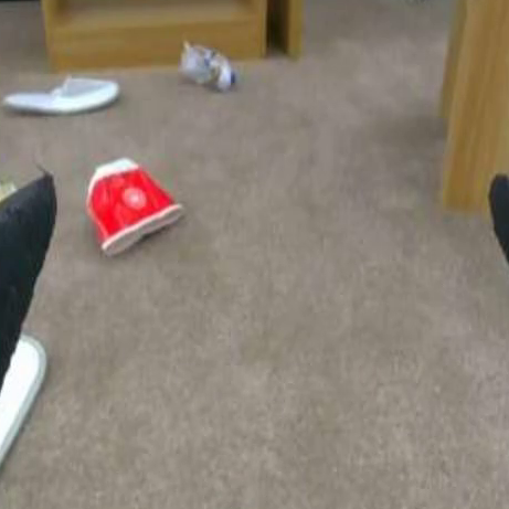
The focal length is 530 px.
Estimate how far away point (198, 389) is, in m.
0.662
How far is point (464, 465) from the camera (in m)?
0.590
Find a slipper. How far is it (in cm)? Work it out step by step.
Location: (77, 94)
Edge pixels: (3, 102), (118, 90)
Size in pixels = √((118 − 3)² + (102 − 90)²) = 116 px
Physical size ≈ 26.0 cm
Depth = focal length × physical size / size in pixels = 530 × 26.0 / 116 = 118.8 cm
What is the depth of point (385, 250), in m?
0.868
